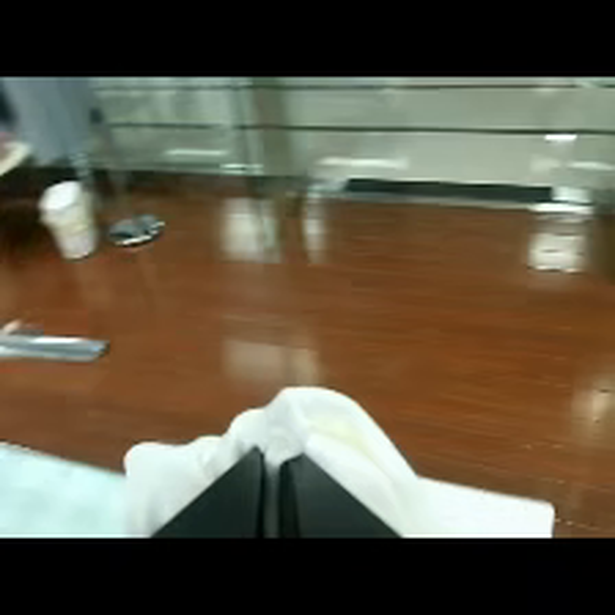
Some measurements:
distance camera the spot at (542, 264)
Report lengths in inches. 41.3 in
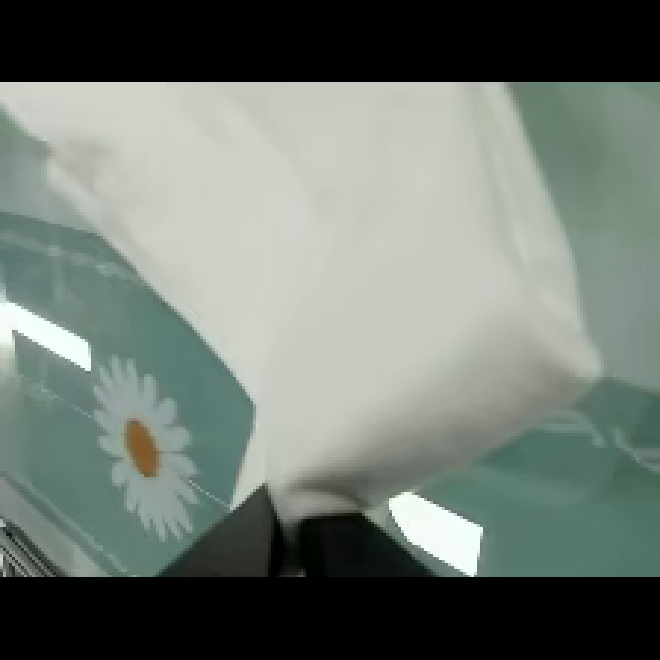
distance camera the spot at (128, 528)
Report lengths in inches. 19.4 in
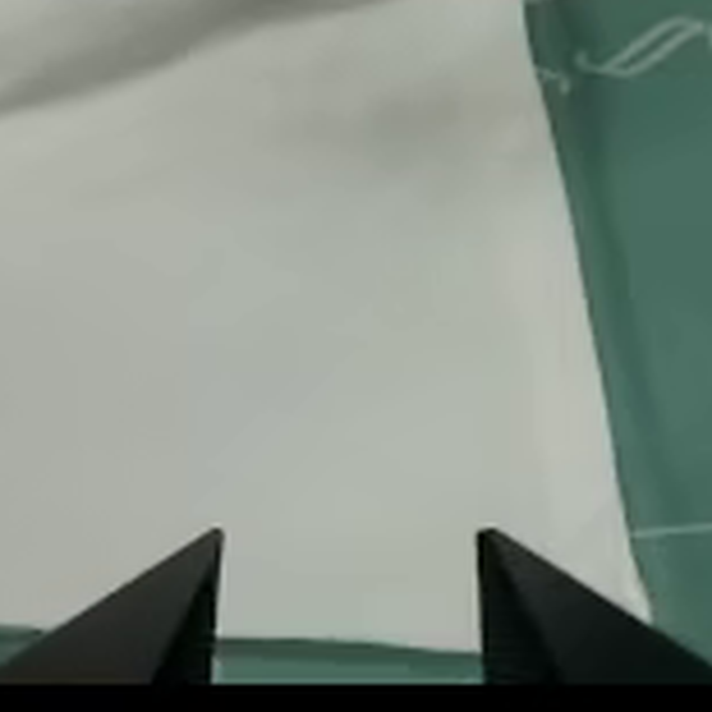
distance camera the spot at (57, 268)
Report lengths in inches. 14.0 in
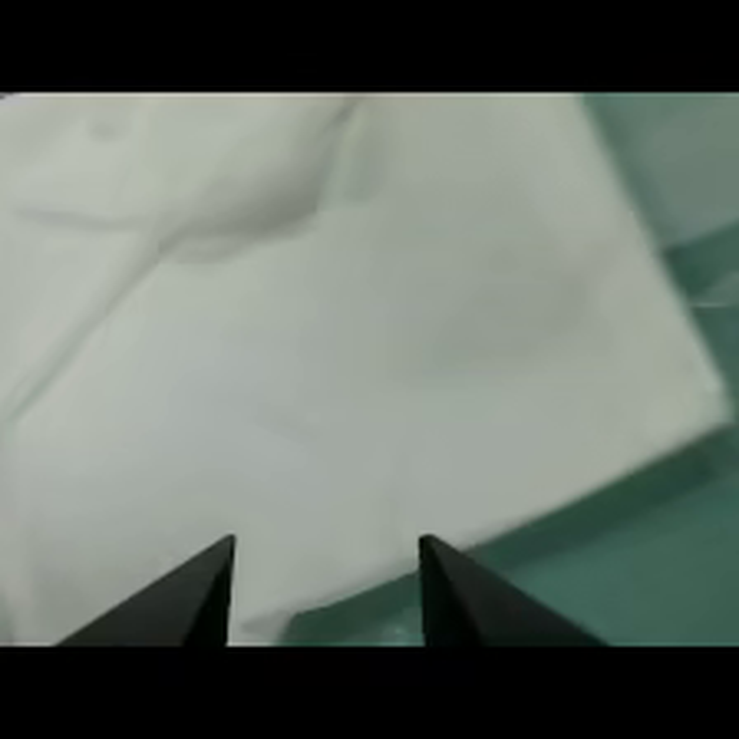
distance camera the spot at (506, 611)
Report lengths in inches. 5.7 in
